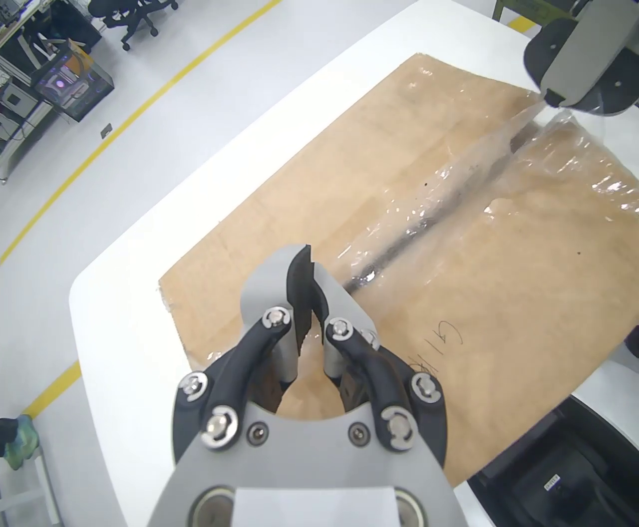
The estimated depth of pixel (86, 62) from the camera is 67.6 inches.
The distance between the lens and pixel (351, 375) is 3.3 inches.
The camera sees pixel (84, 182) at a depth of 65.0 inches.
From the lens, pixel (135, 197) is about 57.0 inches away.
